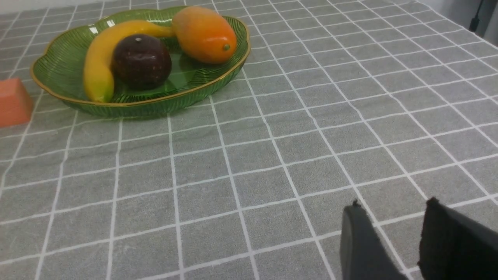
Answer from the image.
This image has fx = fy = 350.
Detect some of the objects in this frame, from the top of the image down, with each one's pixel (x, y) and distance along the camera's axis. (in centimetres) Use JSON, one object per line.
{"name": "orange papaya", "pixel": [204, 35], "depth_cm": 40.9}
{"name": "dark purple fruit", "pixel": [142, 62], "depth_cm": 39.0}
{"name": "green bowl", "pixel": [58, 71], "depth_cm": 41.6}
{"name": "yellow banana", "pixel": [99, 83], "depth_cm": 38.1}
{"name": "orange block", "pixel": [16, 105], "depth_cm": 36.3}

